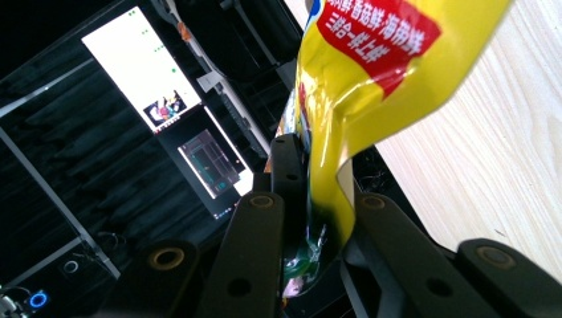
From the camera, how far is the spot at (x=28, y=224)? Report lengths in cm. 206.4 cm
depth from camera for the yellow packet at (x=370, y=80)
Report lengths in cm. 6.7 cm
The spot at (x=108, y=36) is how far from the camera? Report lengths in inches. 65.9 in
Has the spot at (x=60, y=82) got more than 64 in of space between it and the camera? yes
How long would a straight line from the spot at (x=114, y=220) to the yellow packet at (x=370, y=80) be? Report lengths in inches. 98.4 in
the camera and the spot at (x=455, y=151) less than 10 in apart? no
